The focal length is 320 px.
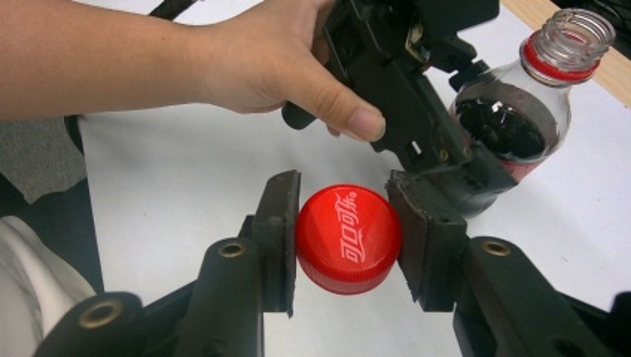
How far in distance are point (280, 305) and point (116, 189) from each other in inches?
9.64

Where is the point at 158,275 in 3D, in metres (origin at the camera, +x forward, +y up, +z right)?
(0.233, -0.070, -0.113)

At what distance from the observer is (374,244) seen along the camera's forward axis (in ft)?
0.270

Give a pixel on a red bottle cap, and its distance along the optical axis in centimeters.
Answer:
[350,240], 8.2 centimeters

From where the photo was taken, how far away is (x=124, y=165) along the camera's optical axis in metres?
0.276

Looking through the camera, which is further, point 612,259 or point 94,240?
point 94,240

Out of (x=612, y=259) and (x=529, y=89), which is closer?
(x=529, y=89)

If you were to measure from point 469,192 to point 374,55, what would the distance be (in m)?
0.099

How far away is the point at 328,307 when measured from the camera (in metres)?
0.224

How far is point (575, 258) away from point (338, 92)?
22.9 centimetres

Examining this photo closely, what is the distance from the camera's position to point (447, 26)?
142 millimetres

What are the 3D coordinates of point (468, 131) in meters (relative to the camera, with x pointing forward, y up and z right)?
(0.179, 0.027, 0.086)

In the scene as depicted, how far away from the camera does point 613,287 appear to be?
23.0 centimetres

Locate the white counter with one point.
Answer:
[185, 185]

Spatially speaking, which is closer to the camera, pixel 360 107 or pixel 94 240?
pixel 360 107

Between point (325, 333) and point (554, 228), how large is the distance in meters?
0.196

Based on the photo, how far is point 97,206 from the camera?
0.258m

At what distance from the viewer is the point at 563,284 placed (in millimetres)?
231

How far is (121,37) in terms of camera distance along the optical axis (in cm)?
18.4
